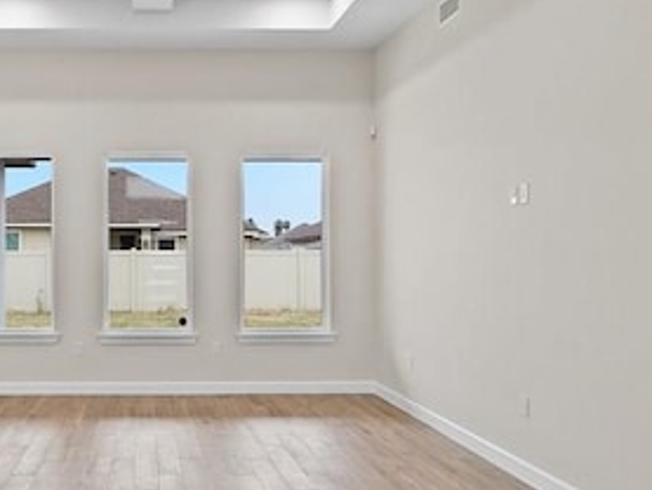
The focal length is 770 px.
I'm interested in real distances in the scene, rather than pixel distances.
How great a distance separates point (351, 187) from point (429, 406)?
7.29 ft

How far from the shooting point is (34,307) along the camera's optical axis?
275 inches

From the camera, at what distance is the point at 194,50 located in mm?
6958

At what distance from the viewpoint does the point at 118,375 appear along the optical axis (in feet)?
22.2

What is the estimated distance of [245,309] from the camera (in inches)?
279

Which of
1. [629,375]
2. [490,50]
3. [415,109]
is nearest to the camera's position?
[629,375]

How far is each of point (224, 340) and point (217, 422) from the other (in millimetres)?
1340

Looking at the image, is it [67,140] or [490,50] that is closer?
[490,50]

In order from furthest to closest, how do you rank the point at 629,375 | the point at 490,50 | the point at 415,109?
the point at 415,109
the point at 490,50
the point at 629,375

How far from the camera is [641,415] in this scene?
12.0ft

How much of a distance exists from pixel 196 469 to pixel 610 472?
83.2 inches

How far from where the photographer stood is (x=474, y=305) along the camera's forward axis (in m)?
5.27

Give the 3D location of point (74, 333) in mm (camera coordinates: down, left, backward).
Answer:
(804, 2287, -6686)

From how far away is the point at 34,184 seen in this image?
6.91m

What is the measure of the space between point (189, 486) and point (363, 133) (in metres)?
4.12

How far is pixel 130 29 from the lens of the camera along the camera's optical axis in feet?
20.5

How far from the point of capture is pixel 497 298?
4.95 m

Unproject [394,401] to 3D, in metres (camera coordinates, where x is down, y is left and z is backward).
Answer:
(1.32, -0.53, -6.74)

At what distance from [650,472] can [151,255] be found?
463 cm

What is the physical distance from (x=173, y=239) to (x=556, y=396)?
153 inches

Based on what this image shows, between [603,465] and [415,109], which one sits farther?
[415,109]

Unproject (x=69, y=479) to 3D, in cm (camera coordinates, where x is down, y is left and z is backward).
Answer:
(131, 143, -408)

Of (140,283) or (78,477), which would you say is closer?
(78,477)
